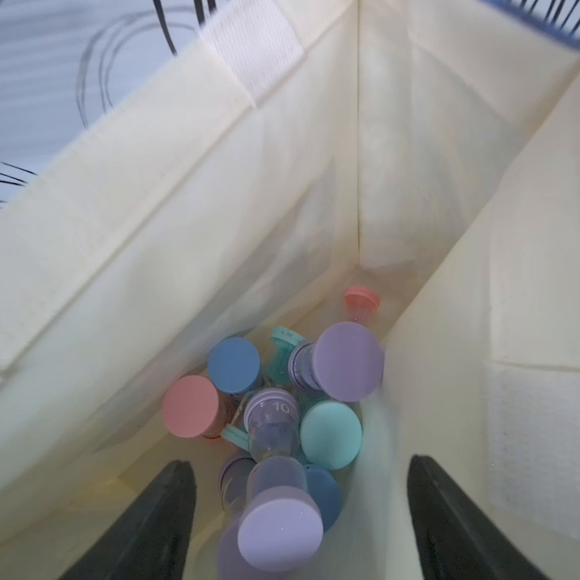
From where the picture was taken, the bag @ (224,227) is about 6 inches away.
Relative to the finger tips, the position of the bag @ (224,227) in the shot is higher.
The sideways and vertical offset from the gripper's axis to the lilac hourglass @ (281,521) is 0 inches left and 3 inches down.
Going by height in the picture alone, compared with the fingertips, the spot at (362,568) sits lower.
